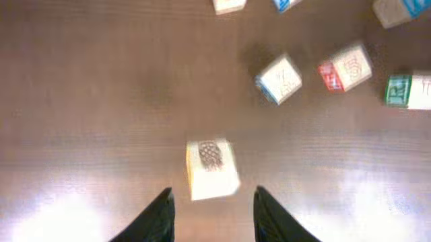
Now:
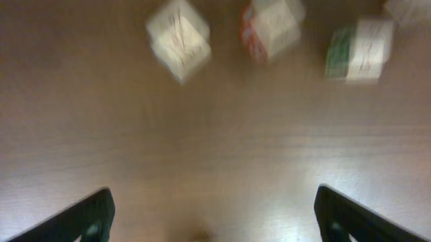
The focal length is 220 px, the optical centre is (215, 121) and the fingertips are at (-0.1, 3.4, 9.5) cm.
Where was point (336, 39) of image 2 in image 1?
[393, 81]
